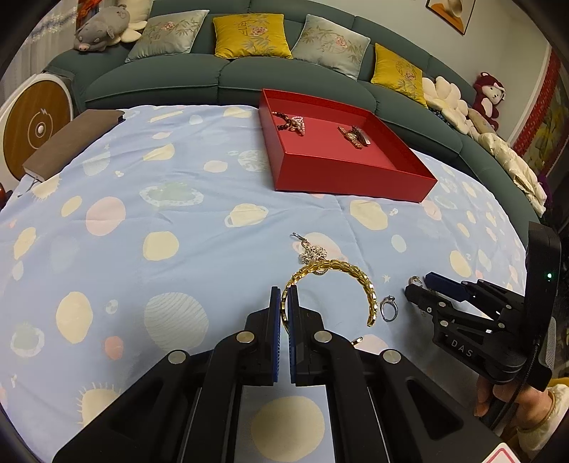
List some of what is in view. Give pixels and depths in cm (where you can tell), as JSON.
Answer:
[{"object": "flowery silver earring", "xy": [313, 251], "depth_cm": 20.4}, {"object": "gold leaf-link bangle", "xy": [343, 267]}, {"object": "dark beaded bracelet", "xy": [289, 122]}, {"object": "silver ring", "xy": [388, 308]}, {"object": "planet-print cloth", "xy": [142, 214], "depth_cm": 18.4}, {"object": "red tray", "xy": [356, 178], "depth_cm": 24.5}]

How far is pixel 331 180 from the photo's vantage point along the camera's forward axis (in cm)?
24.2

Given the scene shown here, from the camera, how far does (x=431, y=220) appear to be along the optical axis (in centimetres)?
28.8

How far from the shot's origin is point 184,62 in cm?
66.3

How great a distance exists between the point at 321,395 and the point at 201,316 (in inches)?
4.13

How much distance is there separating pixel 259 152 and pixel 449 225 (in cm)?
32.4

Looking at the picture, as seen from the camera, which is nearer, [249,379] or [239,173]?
[249,379]

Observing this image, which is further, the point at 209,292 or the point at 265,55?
the point at 265,55

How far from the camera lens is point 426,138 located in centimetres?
90.5

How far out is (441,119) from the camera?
39.77 inches

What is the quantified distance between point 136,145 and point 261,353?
0.321 meters

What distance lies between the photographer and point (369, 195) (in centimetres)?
27.4

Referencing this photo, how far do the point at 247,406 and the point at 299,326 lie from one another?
0.276 feet

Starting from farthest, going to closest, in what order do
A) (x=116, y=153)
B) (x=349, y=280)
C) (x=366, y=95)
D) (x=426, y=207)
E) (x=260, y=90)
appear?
(x=366, y=95)
(x=260, y=90)
(x=426, y=207)
(x=116, y=153)
(x=349, y=280)

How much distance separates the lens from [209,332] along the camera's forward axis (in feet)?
0.464

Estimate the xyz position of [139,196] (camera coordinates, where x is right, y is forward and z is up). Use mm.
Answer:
(-157, 195, 46)

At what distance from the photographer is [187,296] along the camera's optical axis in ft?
0.500

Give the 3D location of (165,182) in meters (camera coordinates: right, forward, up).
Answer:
(-0.135, 0.214, 0.063)
